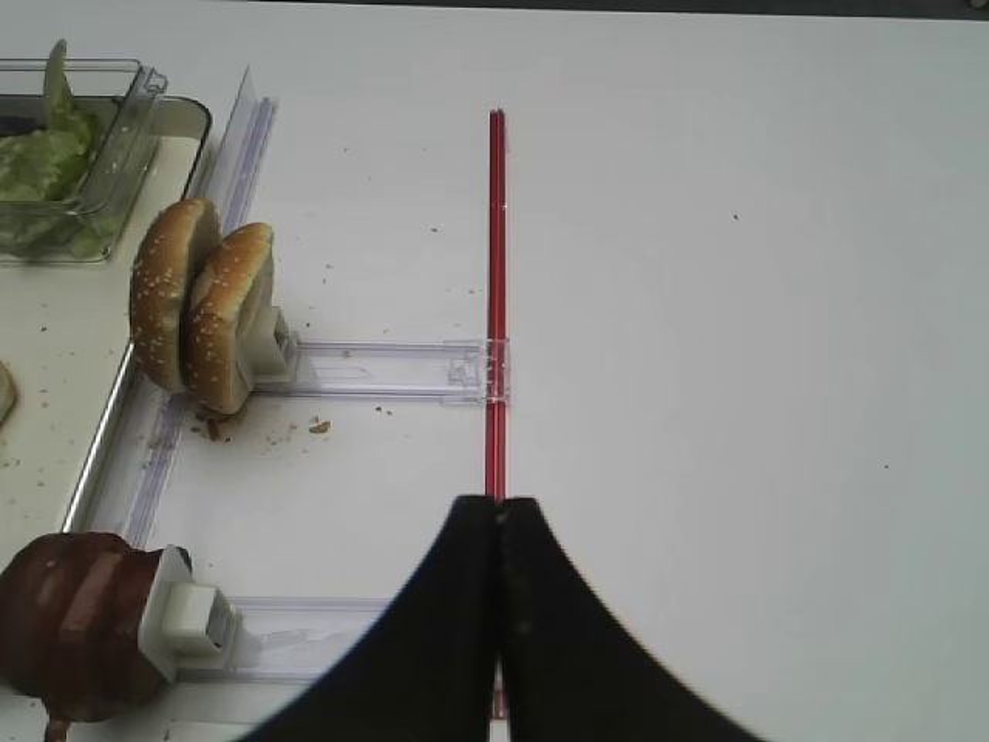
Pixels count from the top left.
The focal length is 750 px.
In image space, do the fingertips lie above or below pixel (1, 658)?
above
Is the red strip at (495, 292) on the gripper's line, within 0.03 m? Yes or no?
no
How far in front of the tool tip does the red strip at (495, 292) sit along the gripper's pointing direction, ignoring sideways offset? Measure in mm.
276
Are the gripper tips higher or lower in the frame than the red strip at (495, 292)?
lower
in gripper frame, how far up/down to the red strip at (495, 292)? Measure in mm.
down: 44
